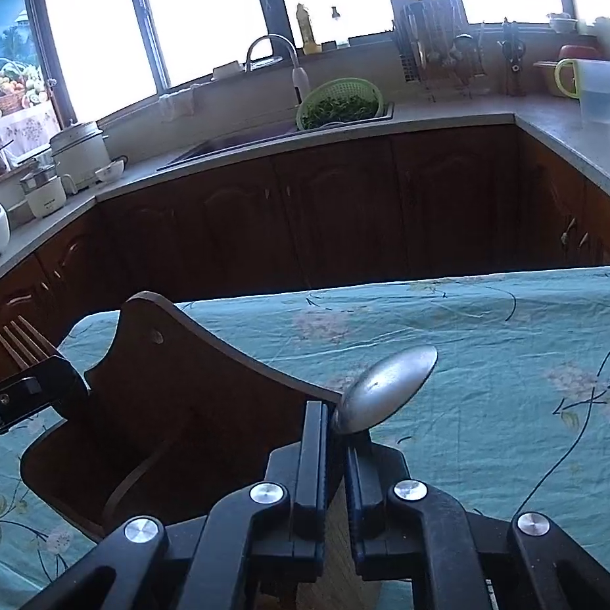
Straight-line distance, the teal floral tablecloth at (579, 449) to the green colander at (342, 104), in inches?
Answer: Somewhere around 51.2 inches.
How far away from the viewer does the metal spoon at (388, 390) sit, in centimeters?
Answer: Roughly 9.8 centimeters from the viewpoint.
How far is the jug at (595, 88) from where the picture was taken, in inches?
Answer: Depth: 27.9 inches.
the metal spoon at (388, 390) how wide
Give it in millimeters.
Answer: Best guess: 13 millimeters.
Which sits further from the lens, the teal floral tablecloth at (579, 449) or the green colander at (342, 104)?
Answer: The green colander, it's more distant.
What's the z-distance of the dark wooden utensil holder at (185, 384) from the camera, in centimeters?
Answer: The camera is 14.5 centimeters from the dark wooden utensil holder at (185, 384).
